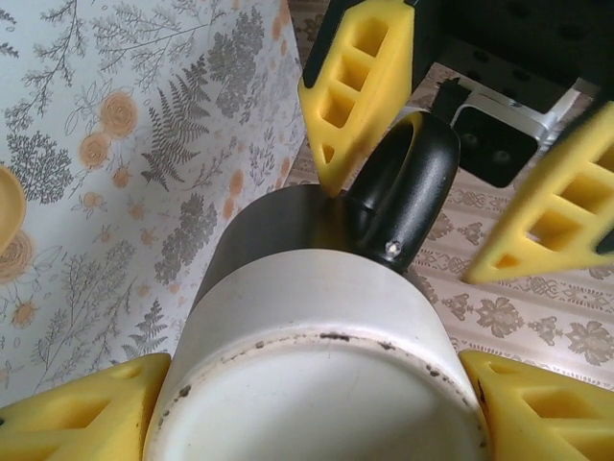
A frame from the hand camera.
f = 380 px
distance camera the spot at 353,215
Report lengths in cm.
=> Looks like 10.8 cm.
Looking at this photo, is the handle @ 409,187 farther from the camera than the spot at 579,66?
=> no
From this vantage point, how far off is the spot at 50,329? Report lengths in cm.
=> 31.9 cm.
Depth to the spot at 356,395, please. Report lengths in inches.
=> Maybe 2.6 in.
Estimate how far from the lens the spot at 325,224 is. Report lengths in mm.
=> 101 mm, roughly.
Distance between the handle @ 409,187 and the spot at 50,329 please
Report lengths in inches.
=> Somewhere around 13.7 in.
